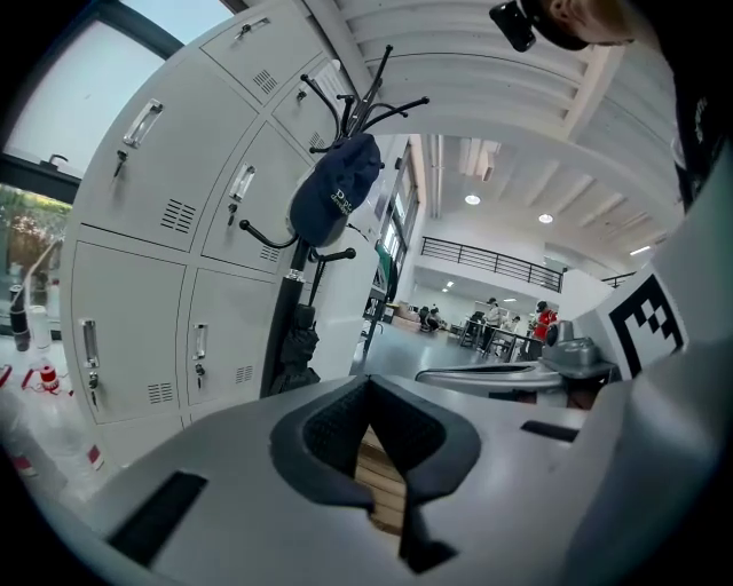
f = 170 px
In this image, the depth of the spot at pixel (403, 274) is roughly 212.6 in.
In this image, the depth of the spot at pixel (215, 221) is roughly 12.9 in.
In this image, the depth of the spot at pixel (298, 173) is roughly 19.8 in.
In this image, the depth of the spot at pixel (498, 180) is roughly 144.2 in.
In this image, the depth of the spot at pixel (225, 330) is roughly 16.4 in.
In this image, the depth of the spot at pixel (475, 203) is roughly 185.3 in.
